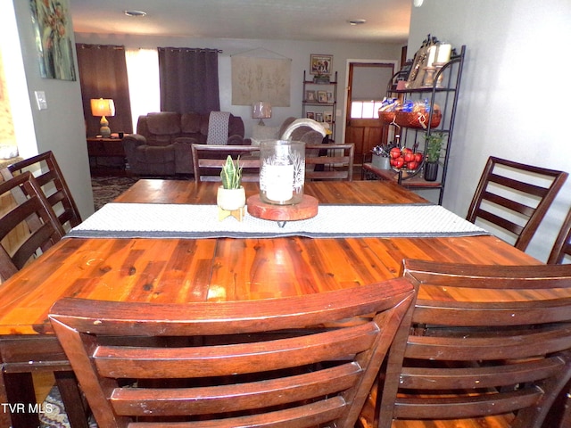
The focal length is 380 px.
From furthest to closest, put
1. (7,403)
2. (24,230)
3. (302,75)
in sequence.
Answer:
(302,75) → (24,230) → (7,403)

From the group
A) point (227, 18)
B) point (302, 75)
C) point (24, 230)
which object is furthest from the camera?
point (302, 75)

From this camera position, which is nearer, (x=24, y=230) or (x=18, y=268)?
(x=18, y=268)

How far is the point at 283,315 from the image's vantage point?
46 centimetres

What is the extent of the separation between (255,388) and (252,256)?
53cm

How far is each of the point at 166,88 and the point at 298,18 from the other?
9.21 feet

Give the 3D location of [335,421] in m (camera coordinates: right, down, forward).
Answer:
(0.09, 0.38, 0.69)

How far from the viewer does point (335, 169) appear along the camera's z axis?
6.66 m

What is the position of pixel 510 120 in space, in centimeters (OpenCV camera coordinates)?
(130, -54, 217)

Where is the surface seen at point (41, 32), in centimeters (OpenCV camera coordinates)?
(-155, -115, 238)

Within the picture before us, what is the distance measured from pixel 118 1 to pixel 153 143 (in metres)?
2.33

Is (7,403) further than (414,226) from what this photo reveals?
No

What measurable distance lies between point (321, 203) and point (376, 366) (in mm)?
1031

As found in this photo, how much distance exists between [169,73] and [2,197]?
5.05 meters

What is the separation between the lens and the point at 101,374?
490 millimetres

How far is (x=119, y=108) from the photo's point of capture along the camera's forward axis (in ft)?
21.4

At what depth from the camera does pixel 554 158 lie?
73.2 inches

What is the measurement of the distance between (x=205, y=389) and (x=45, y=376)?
4.92 ft

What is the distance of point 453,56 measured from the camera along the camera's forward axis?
2.58 meters

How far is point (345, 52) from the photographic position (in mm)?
6824

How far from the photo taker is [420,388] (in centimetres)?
70

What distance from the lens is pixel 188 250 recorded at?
108 cm

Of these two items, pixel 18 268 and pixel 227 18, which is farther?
pixel 227 18
